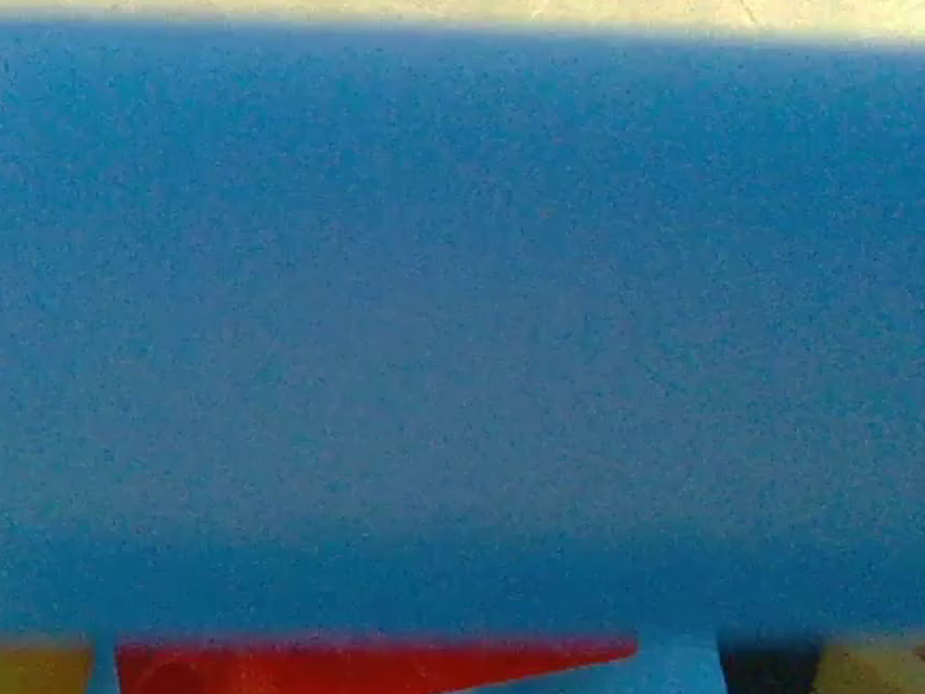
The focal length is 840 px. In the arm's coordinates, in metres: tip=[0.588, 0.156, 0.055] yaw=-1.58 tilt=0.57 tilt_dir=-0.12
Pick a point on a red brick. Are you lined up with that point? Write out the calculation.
Red brick: at (362, 684)
Where the gripper would land: (391, 549)
Error right in the image: about -0.005 m
Error up in the image: about -0.011 m
Image right, in the arm's axes = (cos(yaw), sin(yaw)) = (cos(-1.58), sin(-1.58)) = (-0.009, -1.000)
Image up, in the arm's axes = (-sin(yaw), cos(yaw)) = (1.000, -0.009)
Move = error right * image right + error up * image up = -0.005 * (-0.009, -1.000) + (-0.011) * (1.000, -0.009) = (-0.011, 0.005) m
Goal = tip + move = (0.588, 0.156) + (-0.011, 0.005) = (0.577, 0.161) m
Distance to move = sqrt((-0.011)^2 + 0.005^2) = 0.012 m
Lined up (within 0.02 m)? 0.012 < 0.02, so yes
